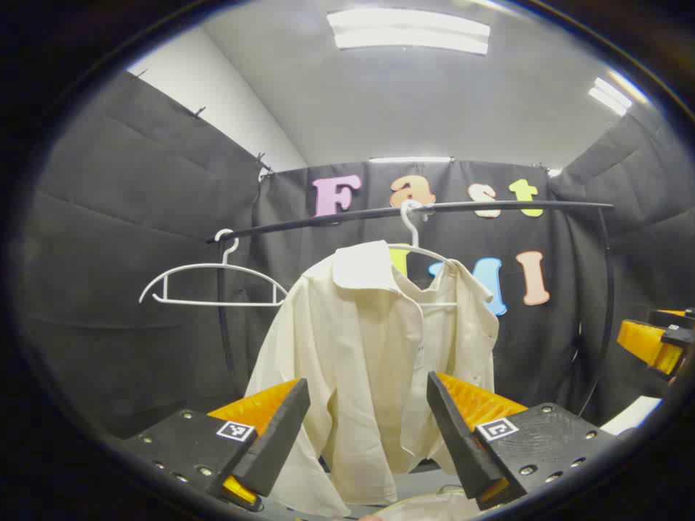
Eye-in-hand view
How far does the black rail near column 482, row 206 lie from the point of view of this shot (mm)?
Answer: I'd estimate 383 mm.
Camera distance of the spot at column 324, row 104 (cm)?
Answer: Close to 210.6 cm.
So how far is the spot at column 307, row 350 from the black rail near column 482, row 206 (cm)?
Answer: Roughly 41.5 cm in a straight line.
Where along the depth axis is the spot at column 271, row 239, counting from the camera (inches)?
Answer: Close to 49.0 in.
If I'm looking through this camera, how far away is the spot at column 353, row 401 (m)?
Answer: The depth is 0.260 m.
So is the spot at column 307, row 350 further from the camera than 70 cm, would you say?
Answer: Nope.
